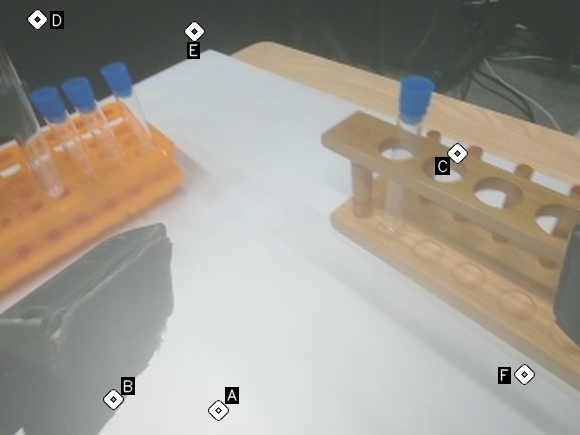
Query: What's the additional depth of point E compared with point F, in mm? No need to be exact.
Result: Just about 1017 mm.
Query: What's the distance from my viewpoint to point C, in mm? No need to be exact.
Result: Approximately 207 mm.
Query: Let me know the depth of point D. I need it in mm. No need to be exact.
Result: Roughly 845 mm.
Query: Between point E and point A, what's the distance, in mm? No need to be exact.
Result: That's roughly 1229 mm.
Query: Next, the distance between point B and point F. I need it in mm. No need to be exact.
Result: Just about 212 mm.
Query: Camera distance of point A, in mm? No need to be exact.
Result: Approximately 220 mm.
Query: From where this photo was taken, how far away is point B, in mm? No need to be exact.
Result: The depth is 69 mm.
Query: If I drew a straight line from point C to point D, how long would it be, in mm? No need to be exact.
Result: The distance is about 954 mm.
